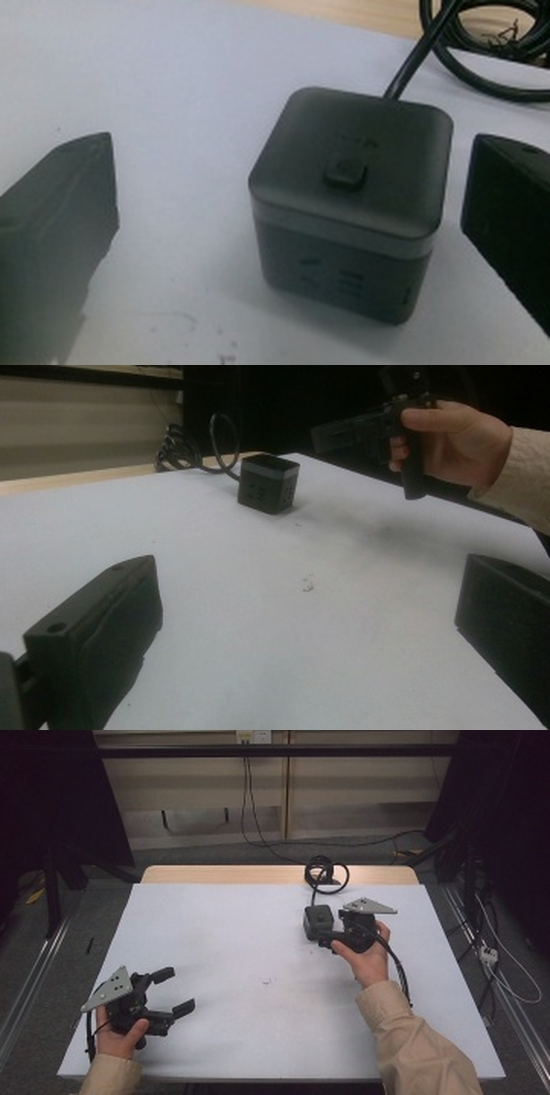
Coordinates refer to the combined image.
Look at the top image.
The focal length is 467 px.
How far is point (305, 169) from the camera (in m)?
0.151
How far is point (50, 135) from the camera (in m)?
0.265
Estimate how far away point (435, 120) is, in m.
0.163
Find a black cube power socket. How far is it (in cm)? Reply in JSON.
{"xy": [352, 199], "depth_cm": 14.0}
